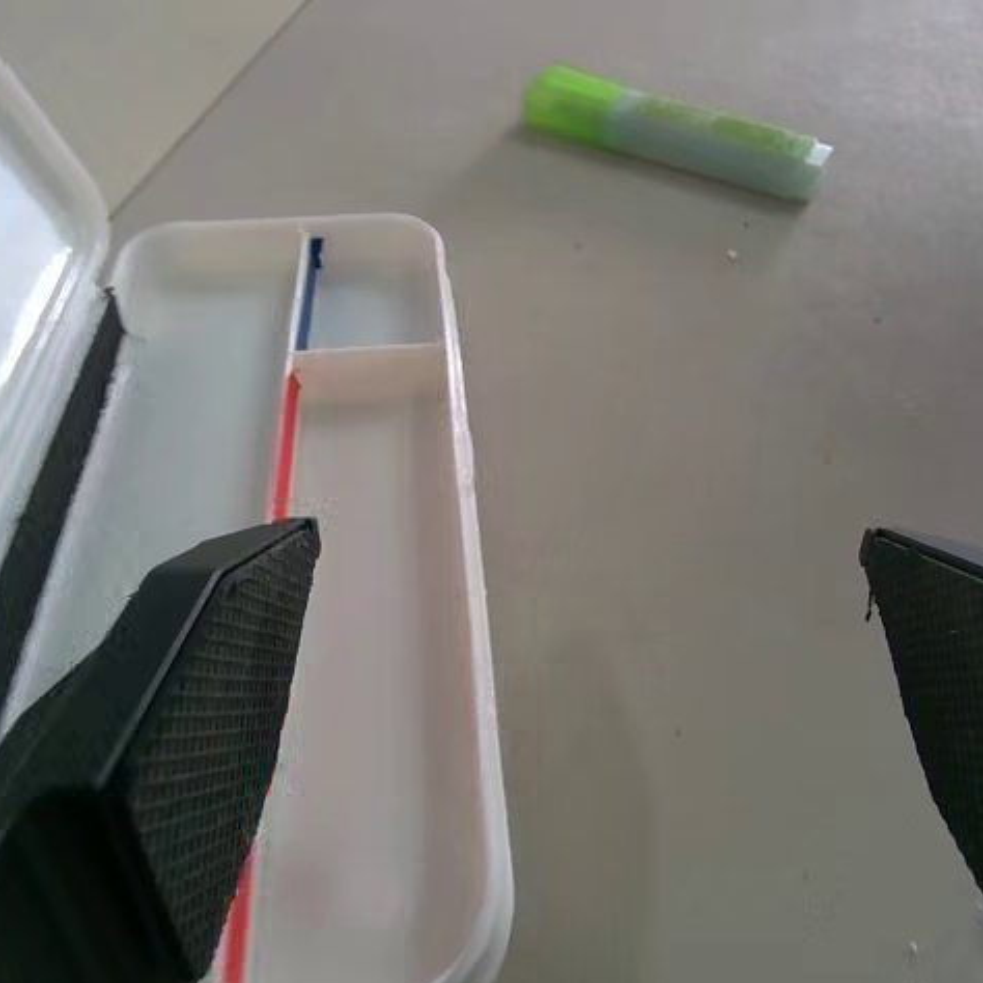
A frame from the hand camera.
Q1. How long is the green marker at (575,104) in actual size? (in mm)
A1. 112

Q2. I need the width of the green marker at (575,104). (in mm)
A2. 22

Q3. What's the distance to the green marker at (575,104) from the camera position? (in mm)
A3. 296

